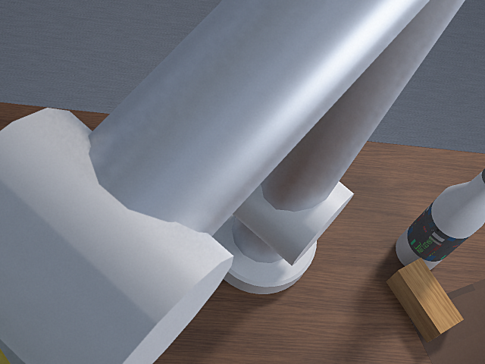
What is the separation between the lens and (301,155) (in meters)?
0.729

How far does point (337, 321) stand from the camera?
3.145 ft

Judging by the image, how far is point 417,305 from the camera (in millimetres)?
954

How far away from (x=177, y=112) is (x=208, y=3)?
1892mm

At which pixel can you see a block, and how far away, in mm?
(424, 299), 950 mm

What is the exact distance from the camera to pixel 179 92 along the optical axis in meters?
0.368

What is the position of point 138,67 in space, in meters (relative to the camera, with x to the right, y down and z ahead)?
(-0.278, -0.306, 2.046)

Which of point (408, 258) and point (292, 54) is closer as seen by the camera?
point (292, 54)

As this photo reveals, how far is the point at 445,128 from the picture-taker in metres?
2.159

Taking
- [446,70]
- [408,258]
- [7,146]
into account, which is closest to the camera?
[7,146]

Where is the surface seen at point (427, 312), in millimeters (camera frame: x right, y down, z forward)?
(227, 160, 943)

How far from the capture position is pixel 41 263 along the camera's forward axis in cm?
33.6

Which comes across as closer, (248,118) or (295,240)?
(248,118)

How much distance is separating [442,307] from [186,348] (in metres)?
0.320

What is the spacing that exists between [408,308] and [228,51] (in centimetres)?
68.0

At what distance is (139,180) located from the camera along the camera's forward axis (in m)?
0.356

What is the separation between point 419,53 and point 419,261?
438mm

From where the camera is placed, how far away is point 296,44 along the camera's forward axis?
37.4 cm
